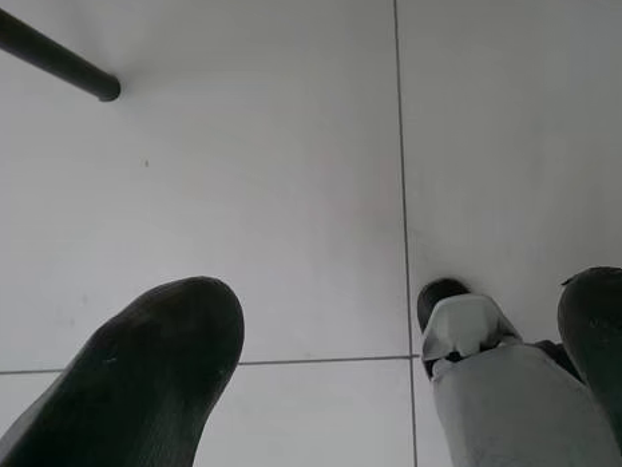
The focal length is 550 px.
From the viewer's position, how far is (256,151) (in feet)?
2.10

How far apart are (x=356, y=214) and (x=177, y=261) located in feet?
0.71

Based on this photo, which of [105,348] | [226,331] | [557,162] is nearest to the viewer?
[105,348]

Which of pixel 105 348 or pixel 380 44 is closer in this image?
pixel 105 348

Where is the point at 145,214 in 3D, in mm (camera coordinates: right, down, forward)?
(-191, -21, 652)

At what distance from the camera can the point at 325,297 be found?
2.058 feet

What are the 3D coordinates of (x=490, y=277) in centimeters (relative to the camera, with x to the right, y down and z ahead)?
(20.5, 5.1, 60.6)

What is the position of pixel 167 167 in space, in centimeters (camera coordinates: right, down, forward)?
(-16.4, -7.5, 65.0)

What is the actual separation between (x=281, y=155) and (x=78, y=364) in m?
0.58

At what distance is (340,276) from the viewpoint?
0.63 m

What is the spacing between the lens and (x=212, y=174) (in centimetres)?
64.5

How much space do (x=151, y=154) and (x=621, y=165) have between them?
21.19 inches

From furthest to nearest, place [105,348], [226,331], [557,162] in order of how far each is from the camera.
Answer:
1. [557,162]
2. [226,331]
3. [105,348]

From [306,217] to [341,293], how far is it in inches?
3.80

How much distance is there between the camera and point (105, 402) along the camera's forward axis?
6.5 cm

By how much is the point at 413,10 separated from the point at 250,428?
0.52m

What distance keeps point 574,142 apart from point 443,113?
152mm

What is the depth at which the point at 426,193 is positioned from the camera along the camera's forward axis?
61.6 centimetres

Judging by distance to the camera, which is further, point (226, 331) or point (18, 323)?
point (18, 323)

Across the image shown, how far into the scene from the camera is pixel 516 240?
1.977 feet

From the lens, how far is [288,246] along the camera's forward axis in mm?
634

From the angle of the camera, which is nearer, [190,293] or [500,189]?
[190,293]

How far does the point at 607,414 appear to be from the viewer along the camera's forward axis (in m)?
0.08
